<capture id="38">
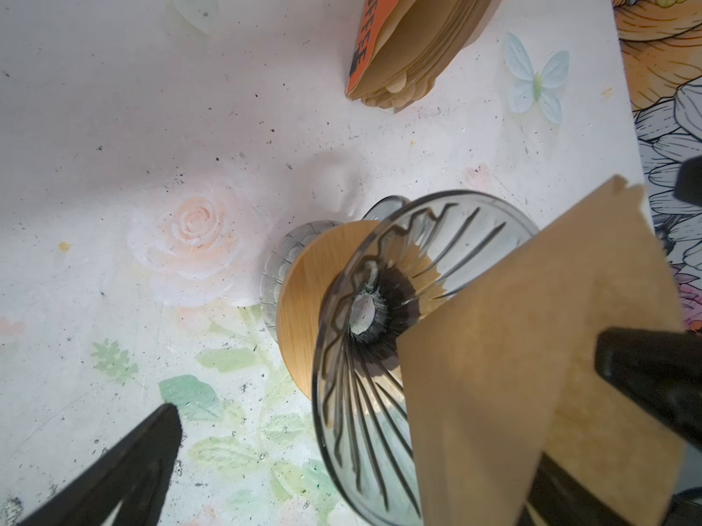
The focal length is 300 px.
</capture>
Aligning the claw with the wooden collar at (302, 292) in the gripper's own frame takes 1.0 centimetres to the left and 0.4 centimetres up.
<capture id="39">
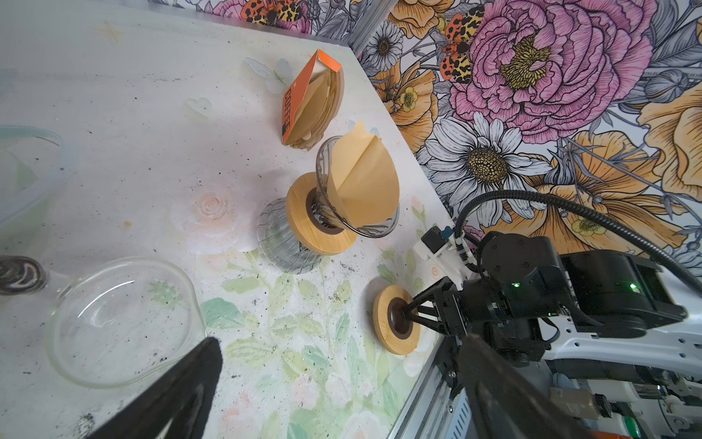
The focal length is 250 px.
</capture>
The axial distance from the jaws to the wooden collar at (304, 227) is 17.6 centimetres.
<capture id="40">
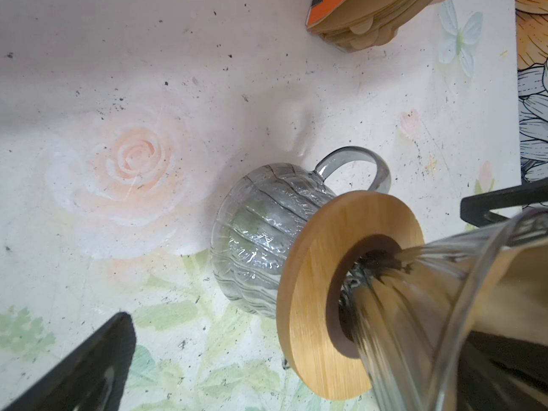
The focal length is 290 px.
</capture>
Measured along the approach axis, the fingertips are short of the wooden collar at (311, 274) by 3.3 centimetres.
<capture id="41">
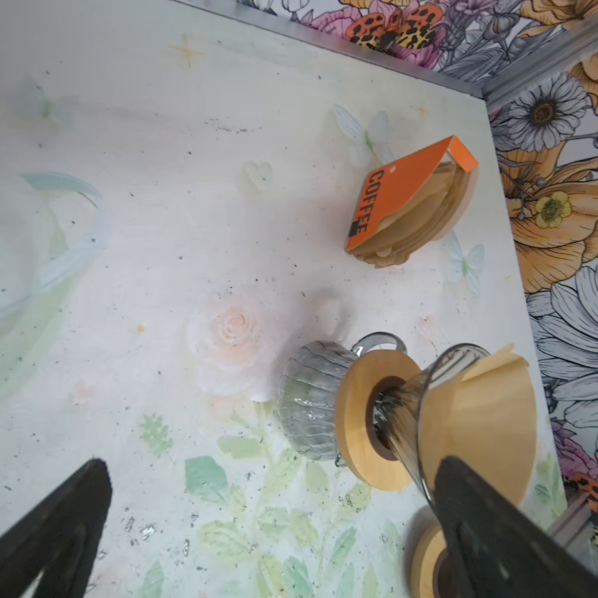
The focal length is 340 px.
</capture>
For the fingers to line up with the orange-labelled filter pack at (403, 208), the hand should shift 14.3 centimetres to the right.
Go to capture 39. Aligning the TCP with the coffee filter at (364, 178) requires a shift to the right.
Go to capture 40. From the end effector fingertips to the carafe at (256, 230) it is 8.6 centimetres.
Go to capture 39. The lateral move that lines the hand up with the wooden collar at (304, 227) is 3.9 centimetres to the left.
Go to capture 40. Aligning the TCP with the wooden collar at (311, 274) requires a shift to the right.
